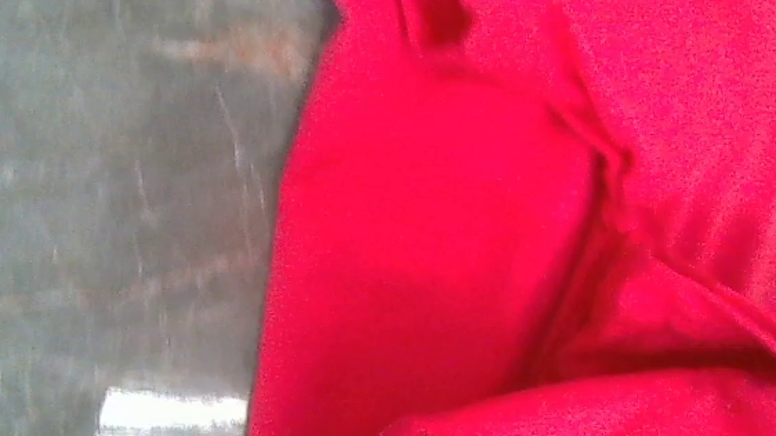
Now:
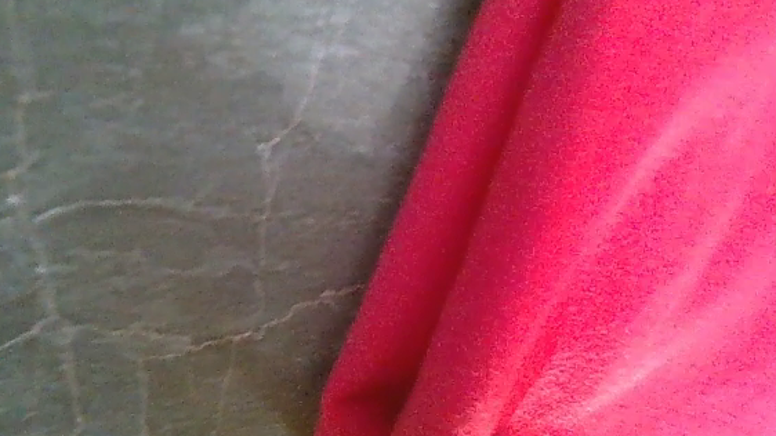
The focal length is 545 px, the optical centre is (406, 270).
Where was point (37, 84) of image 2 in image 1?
out of view
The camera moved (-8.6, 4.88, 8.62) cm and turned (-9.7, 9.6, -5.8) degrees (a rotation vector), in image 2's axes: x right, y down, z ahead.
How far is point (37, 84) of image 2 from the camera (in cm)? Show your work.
In image 1: out of view, so can't triangulate
Depth ~ 4.7 cm
